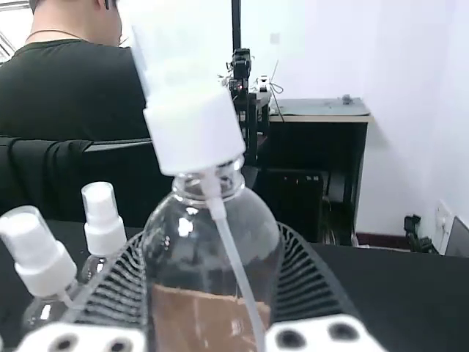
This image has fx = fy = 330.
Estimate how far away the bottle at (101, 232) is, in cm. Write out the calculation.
Physical size ≈ 2.5 cm
Opposite edges: (84, 232), (124, 233)
Size in the image = √((124 - 84)² + (233 - 232)²) = 40 px
Depth = focal length · physical size / size in the image = 330 · 2.5 / 40 = 20.6 cm
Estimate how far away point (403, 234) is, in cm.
172.1
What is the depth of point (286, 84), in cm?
179.8
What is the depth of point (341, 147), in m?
1.658
